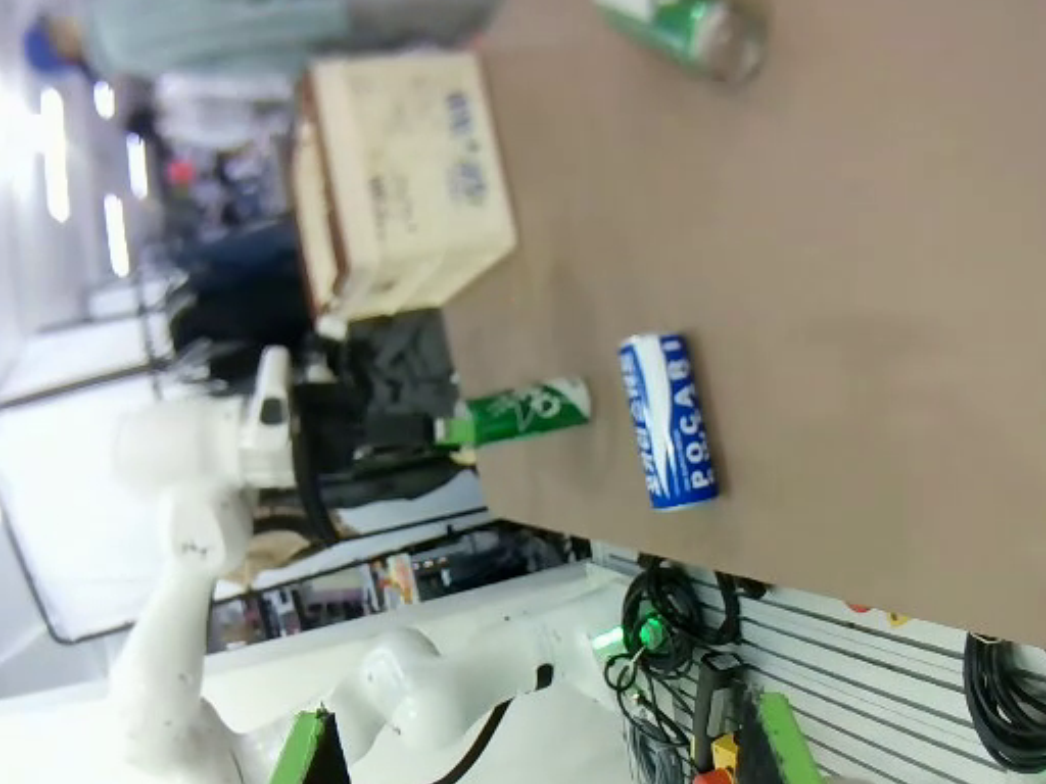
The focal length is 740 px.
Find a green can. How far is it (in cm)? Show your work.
Location: (558, 403)
Endpoints: (438, 432), (589, 397)
Apparent size = √((589 - 438)² + (432 - 397)²) = 155 px
Real size ≈ 15.7 cm
Depth = focal length · real size / apparent size = 740 · 15.7 / 155 = 75.0 cm
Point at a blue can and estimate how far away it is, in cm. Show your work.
Location: (667, 421)
Endpoints: (649, 336), (686, 506)
Apparent size = √((686 - 649)² + (506 - 336)²) = 174 px
Real size ≈ 13.0 cm
Depth = focal length · real size / apparent size = 740 · 13.0 / 174 = 55.3 cm
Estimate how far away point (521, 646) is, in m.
1.019
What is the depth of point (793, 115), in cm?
38.2
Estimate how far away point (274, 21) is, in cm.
132.8
